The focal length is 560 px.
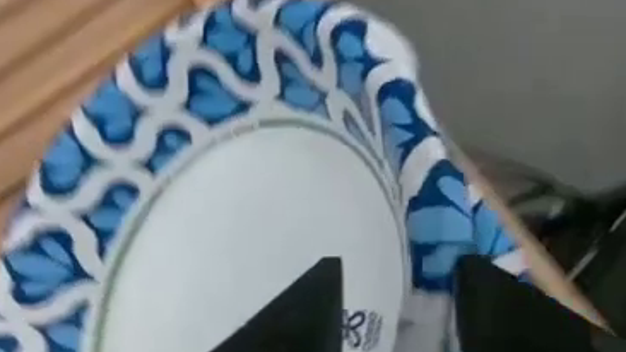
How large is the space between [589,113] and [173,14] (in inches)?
8.98

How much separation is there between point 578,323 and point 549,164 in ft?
0.794

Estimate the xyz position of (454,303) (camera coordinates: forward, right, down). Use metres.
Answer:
(0.103, 0.027, 0.024)

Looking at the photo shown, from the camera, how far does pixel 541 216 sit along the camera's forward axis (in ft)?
0.872

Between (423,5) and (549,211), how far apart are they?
0.453 ft

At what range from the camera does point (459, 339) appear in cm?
10.1

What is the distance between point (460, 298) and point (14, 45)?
26.6 centimetres

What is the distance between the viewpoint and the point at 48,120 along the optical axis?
0.889 feet

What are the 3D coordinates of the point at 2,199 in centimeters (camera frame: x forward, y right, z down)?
(26.7, -14.6, 1.1)

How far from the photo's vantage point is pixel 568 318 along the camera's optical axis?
74 millimetres

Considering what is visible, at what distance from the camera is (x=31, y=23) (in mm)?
281

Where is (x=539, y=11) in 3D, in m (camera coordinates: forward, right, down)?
(0.317, 0.133, -0.097)

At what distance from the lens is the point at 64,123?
27.0cm

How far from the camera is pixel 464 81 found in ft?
1.011

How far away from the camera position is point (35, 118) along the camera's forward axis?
0.272 m

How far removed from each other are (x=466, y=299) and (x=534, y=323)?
21 millimetres

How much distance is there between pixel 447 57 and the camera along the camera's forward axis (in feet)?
1.023
